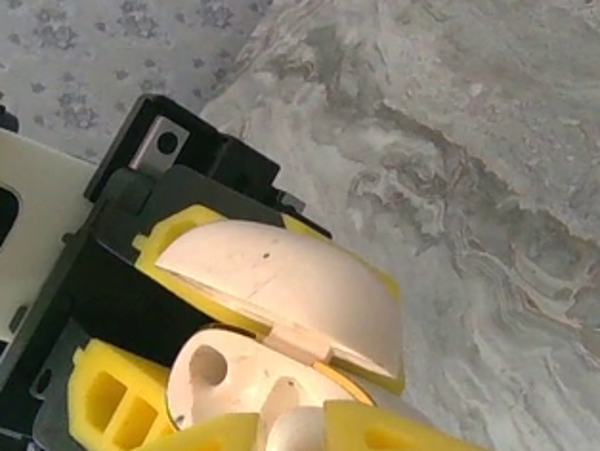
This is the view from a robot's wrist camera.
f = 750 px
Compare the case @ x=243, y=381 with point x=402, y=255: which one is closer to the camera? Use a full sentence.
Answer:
When the case @ x=243, y=381 and point x=402, y=255 are compared by distance to the camera, the closer is the case @ x=243, y=381.
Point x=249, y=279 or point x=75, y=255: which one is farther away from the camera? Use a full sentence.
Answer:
Out of point x=249, y=279 and point x=75, y=255, the one further from the camera is point x=75, y=255.
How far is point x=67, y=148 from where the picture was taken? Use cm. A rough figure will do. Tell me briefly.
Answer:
Measured from the camera, point x=67, y=148 is 77 cm away.
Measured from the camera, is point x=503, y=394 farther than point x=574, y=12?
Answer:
no
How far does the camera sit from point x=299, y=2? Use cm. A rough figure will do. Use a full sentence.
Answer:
From where the picture was taken, point x=299, y=2 is about 72 cm away.
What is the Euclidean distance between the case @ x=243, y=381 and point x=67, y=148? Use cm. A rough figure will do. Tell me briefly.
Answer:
The case @ x=243, y=381 and point x=67, y=148 are 68 cm apart.
